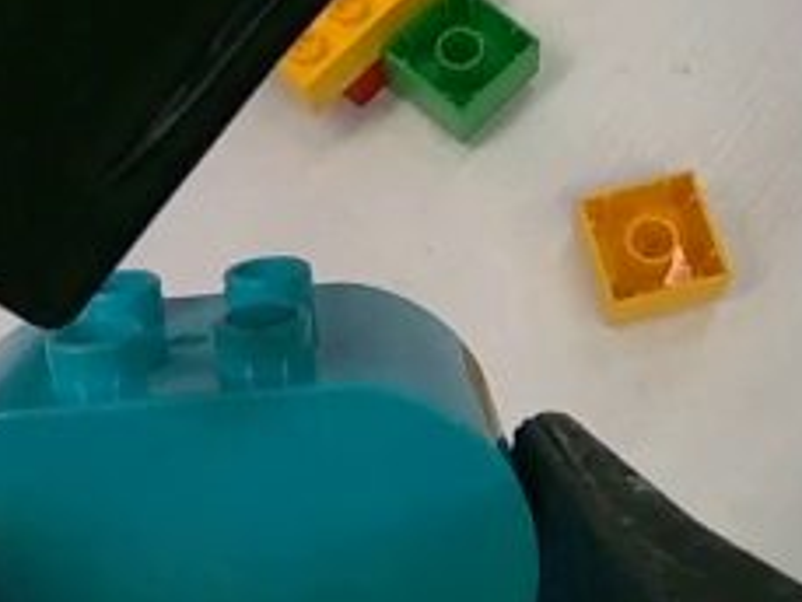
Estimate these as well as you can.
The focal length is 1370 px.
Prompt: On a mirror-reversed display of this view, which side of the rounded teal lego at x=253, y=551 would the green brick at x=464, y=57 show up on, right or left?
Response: left

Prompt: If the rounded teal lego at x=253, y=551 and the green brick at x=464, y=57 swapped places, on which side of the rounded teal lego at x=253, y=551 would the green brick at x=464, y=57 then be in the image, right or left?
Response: left

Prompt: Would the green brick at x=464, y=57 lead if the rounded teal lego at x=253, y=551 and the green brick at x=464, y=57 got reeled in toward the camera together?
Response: no

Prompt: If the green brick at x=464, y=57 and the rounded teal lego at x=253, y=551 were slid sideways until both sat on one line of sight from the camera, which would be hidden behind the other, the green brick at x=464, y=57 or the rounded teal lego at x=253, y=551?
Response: the green brick

